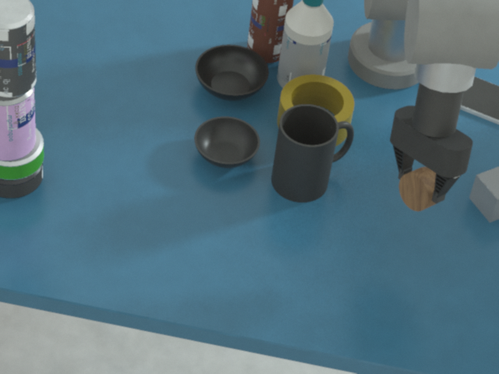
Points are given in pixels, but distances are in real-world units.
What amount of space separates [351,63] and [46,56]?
0.456 m

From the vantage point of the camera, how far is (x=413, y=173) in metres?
1.781

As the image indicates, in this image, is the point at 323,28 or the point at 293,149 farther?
the point at 323,28

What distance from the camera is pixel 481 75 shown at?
2136mm

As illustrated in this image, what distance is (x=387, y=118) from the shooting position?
6.736 ft

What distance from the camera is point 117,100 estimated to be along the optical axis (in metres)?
2.029

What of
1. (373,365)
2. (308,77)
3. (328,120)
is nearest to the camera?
(373,365)

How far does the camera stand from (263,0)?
6.617 ft

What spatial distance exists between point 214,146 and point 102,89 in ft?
0.646

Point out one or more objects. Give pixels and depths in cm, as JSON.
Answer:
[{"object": "bowl", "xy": [227, 142], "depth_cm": 198.6}, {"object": "cylinder", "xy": [418, 188], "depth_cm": 178.0}]

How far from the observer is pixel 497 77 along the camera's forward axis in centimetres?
213.5

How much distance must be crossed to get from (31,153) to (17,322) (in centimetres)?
83.0

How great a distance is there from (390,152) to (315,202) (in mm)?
153

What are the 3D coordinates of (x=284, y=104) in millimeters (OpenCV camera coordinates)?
(50, -118, 1986)

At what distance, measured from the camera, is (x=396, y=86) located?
6.848ft

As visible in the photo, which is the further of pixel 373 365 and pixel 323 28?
pixel 323 28

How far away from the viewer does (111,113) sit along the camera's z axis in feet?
6.593

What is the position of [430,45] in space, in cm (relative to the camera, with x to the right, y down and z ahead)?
(21.1, -16.5, 162.7)
